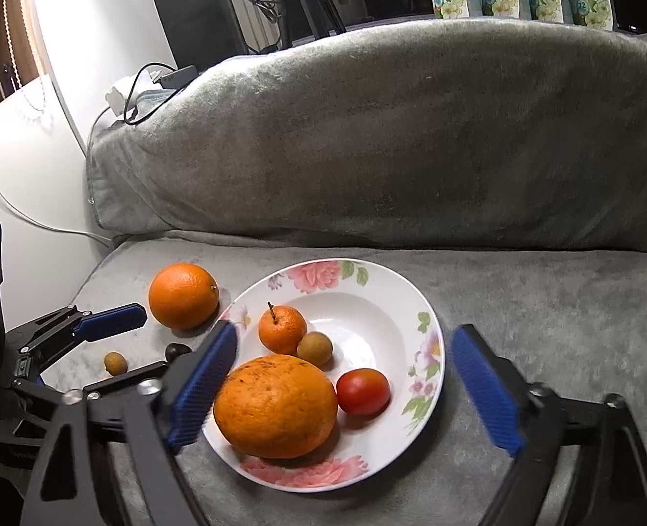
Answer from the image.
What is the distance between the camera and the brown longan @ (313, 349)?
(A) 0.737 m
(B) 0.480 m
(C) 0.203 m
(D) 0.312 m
(C)
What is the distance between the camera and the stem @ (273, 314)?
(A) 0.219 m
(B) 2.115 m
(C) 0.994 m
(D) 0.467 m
(A)
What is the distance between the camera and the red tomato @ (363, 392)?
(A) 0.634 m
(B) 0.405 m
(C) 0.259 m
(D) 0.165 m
(D)
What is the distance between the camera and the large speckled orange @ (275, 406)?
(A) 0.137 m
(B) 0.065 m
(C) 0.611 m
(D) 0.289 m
(A)
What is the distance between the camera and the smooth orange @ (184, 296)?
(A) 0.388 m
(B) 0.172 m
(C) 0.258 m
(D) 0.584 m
(C)
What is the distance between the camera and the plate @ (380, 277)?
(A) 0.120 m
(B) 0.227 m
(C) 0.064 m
(B)
